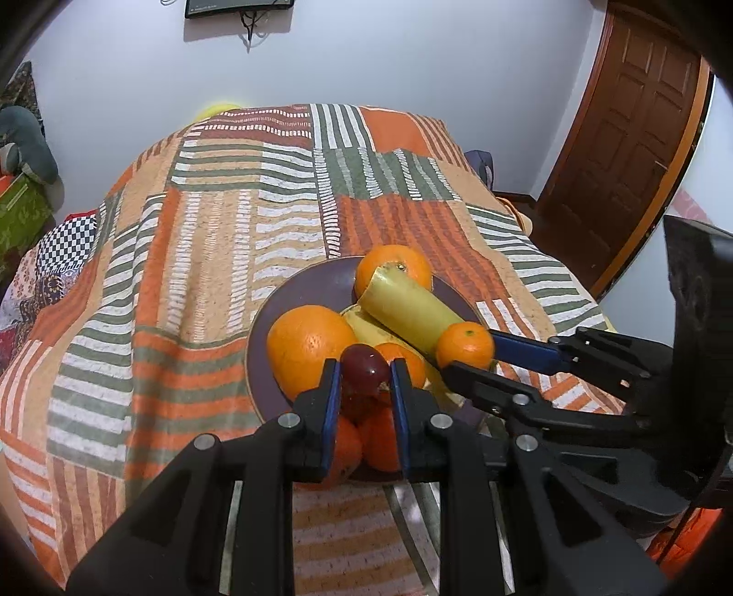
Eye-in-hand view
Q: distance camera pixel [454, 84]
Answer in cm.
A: 105.4
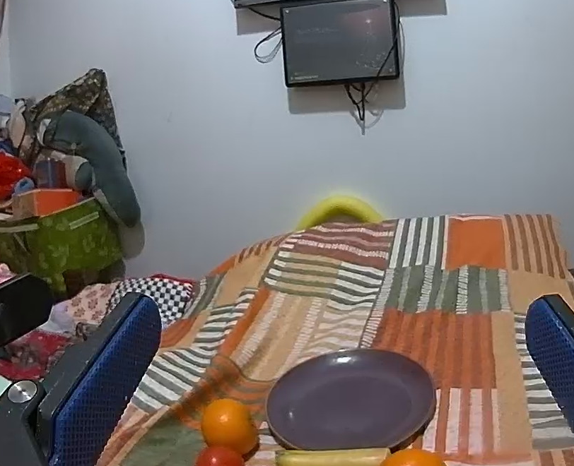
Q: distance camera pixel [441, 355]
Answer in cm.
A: 54.1
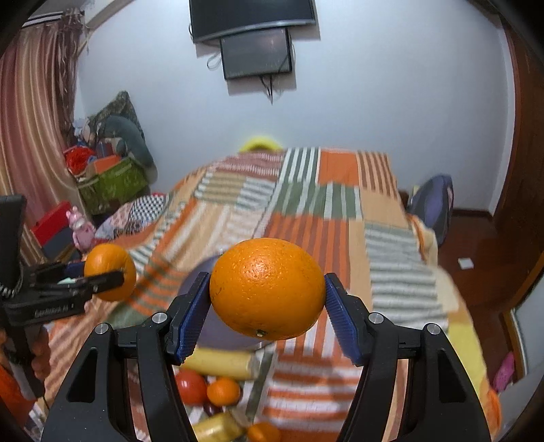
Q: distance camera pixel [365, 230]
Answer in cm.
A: 39.2
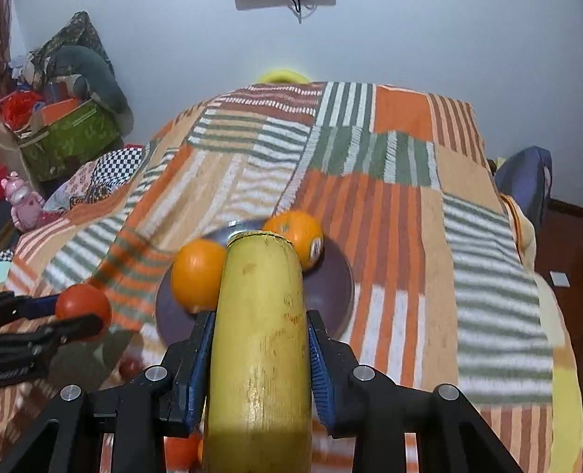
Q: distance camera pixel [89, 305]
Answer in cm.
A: 17.7
